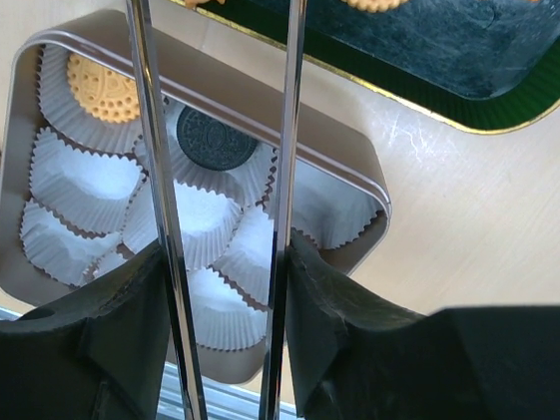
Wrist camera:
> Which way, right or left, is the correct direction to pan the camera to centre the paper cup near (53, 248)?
Left.
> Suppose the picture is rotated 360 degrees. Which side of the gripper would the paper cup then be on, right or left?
Left.
